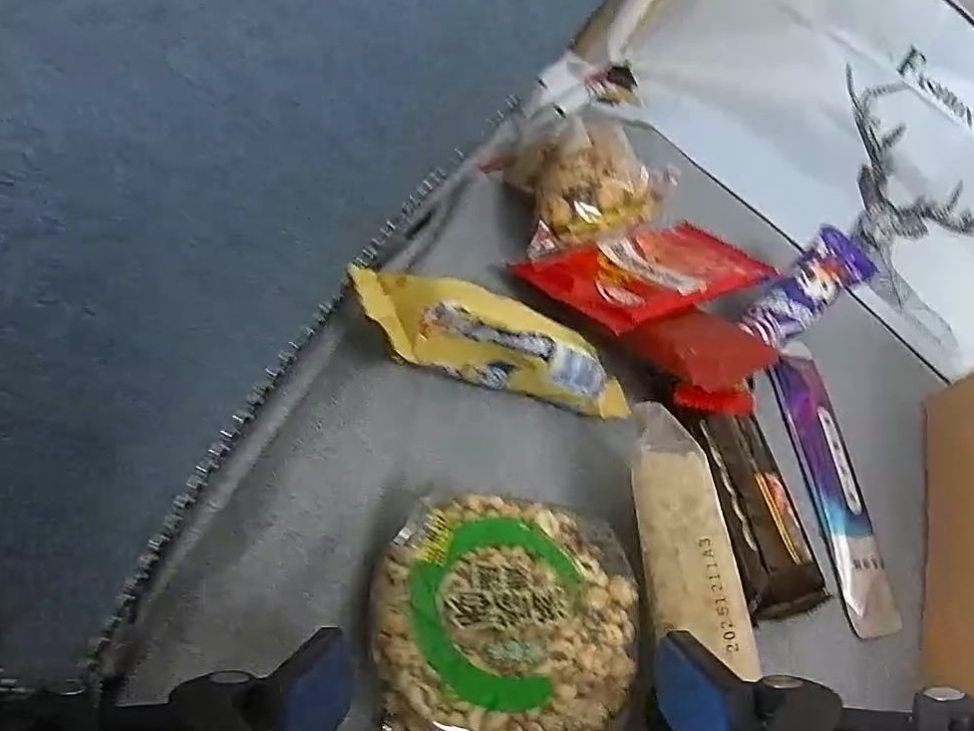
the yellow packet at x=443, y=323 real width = 3.3 centimetres.
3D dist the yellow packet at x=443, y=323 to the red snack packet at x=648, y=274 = 13.0 centimetres.
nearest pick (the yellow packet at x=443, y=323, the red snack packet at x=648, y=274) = The yellow packet.
